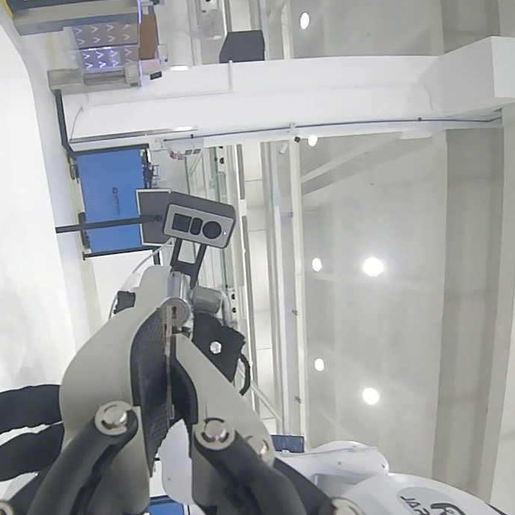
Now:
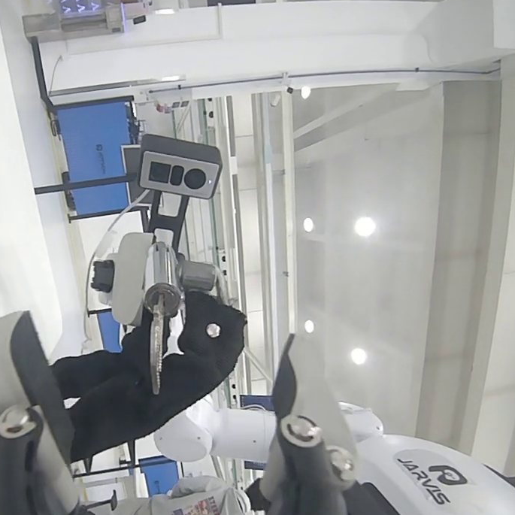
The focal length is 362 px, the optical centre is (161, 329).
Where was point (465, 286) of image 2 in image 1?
[476, 327]
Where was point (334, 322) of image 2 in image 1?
[344, 360]
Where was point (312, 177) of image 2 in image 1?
[319, 220]
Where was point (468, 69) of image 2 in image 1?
[469, 118]
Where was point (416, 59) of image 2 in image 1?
[419, 109]
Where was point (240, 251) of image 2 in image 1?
[250, 289]
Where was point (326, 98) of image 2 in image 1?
[332, 146]
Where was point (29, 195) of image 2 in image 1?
[52, 236]
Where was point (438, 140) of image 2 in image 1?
[443, 185]
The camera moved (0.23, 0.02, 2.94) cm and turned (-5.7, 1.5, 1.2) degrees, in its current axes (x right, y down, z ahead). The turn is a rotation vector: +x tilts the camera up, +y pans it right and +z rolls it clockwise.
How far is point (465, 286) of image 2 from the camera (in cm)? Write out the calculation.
Match in image 1: (476, 327)
Lens distortion: too large to triangulate
Estimated depth: about 412.5 cm
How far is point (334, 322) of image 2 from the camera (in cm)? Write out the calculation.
Match in image 1: (344, 360)
Lens distortion: small
Without the rotation = (344, 360) rotated by (5.7, -1.5, -1.2) degrees = (332, 320)
Shift in x = 332 - 334 = -2 px, too small to triangulate
Estimated depth: about 532.9 cm
